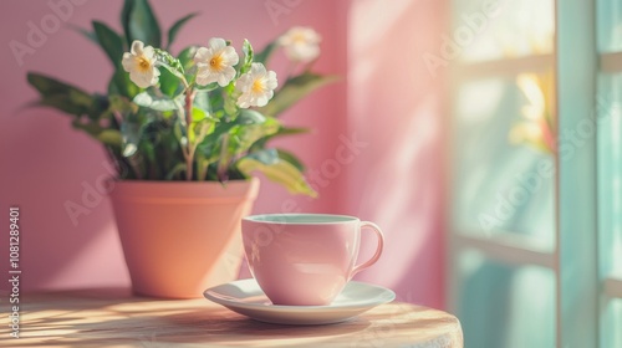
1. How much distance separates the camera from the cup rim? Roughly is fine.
about 99 cm
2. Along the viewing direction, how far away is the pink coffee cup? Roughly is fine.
about 93 cm
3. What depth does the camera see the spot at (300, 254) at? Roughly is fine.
about 93 cm
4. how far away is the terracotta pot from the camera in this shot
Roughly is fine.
about 106 cm
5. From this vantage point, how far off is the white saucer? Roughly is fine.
about 92 cm
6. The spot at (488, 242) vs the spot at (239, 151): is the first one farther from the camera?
yes
